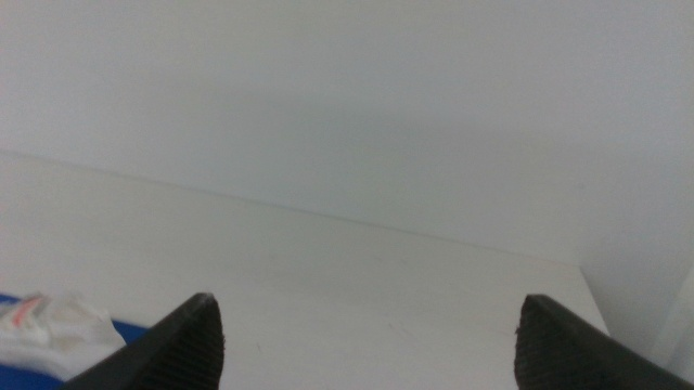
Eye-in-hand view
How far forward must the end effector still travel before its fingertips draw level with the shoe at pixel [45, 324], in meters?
The approach depth from the fingertips to the shoe at pixel [45, 324] is about 0.209 meters.

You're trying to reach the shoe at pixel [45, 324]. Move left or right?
Relative to the gripper, the shoe at pixel [45, 324] is on the left.

